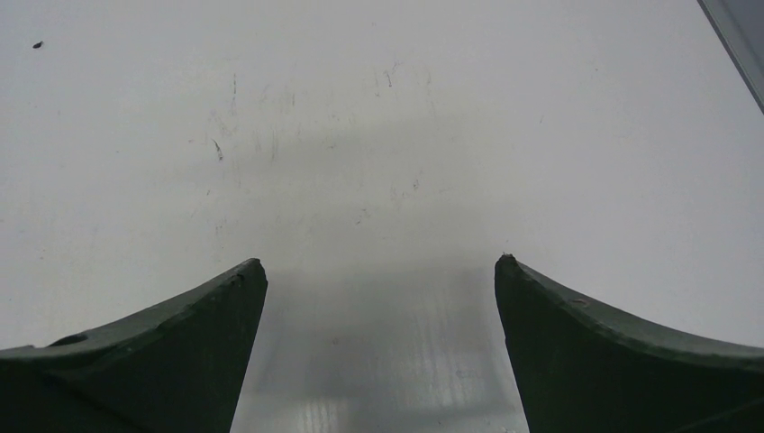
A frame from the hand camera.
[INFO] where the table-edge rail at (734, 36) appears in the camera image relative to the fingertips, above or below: above
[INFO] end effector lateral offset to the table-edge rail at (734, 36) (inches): 7.6 to the right
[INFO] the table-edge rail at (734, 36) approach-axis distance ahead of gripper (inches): 5.1
